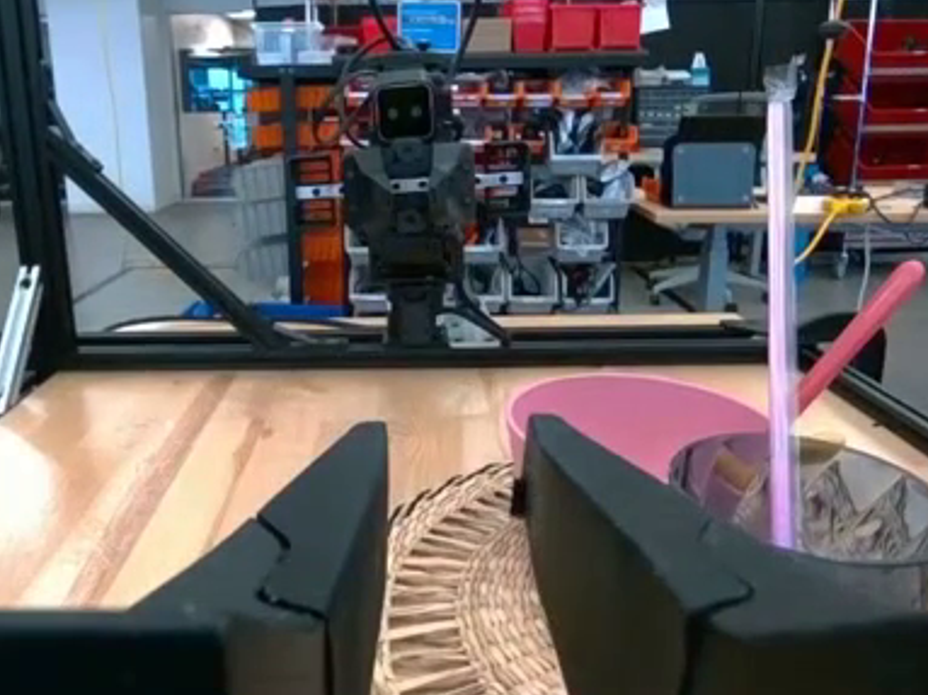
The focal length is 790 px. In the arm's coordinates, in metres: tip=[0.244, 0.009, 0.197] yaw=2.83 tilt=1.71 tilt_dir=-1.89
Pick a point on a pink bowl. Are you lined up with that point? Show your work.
Pink bowl: pixel (645, 415)
Spot straight below the gripper: below the image
Offset right in the image: about 0.156 m
Offset up in the image: about 0.363 m
Image right, in the arm's axes = (cos(yaw), sin(yaw)) = (cos(2.83), sin(2.83)) = (-0.952, 0.307)
Image up, in the arm's axes = (-sin(yaw), cos(yaw)) = (-0.307, -0.952)
Move = offset right * image right + offset up * image up = 0.156 * (-0.952, 0.307) + 0.363 * (-0.307, -0.952) = (-0.260, -0.298) m
Goal = tip + move = (0.244, 0.009) + (-0.260, -0.298) = (-0.016, -0.289) m
Length of the move = sqrt((-0.260)^2 + (-0.298)^2) = 0.395 m
Lined up (within 0.02 m)? 0.395 >= 0.02, so no
